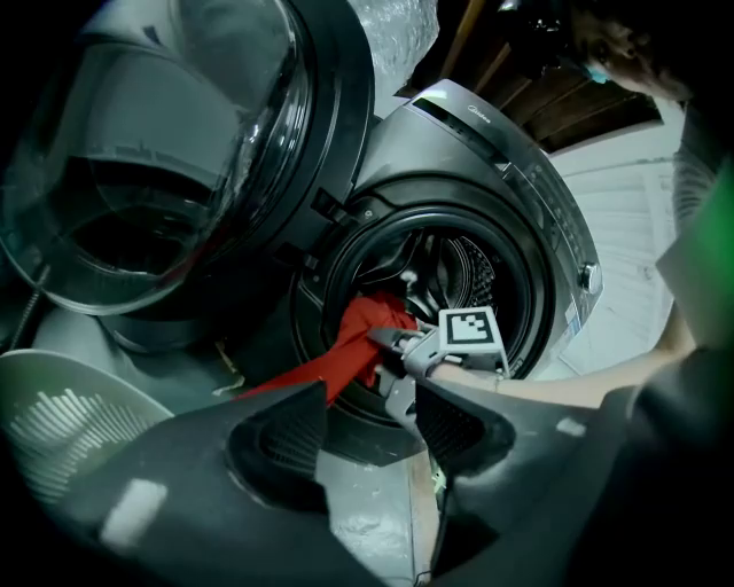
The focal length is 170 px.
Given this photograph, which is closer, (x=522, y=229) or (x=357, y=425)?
(x=522, y=229)

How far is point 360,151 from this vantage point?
166 millimetres

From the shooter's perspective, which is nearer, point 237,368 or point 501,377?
point 501,377

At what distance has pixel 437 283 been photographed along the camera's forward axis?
27.37 inches

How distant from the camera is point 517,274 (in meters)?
0.24

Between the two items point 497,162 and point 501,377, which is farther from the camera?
point 497,162

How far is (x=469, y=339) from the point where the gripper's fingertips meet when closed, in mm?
119

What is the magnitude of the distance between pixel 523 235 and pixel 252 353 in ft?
1.97

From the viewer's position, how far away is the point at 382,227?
25.5cm

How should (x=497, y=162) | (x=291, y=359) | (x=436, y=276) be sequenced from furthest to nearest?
(x=436, y=276) > (x=291, y=359) > (x=497, y=162)

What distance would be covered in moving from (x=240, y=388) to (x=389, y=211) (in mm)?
555

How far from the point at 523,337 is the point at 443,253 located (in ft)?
1.58

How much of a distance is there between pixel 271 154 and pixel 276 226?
3.09 inches

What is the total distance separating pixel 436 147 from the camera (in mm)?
201

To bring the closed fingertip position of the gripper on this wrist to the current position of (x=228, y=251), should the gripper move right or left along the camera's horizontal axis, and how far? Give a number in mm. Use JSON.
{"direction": "left", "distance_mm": 167}

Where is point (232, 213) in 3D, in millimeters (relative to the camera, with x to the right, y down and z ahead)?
(-131, -80, 131)

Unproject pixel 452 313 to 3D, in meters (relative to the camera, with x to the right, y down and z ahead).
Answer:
(0.107, 0.021, 0.208)

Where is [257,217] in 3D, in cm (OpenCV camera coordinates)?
(-11.7, -8.4, 15.3)

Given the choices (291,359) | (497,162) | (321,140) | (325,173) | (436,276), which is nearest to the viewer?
(321,140)

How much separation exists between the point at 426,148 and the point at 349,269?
226mm

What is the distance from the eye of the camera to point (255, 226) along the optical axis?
6.27 inches

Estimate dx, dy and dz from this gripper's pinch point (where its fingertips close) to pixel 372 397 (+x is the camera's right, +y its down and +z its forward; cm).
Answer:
(-0.1, 15.9, 22.6)

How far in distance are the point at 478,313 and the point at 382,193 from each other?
0.22m

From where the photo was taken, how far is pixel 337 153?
0.15 meters

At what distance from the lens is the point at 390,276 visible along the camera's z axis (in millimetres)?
698

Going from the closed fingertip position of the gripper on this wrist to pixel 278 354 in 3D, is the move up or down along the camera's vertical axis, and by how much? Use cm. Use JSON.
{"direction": "down", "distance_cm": 7.1}

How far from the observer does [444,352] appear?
0.563 feet
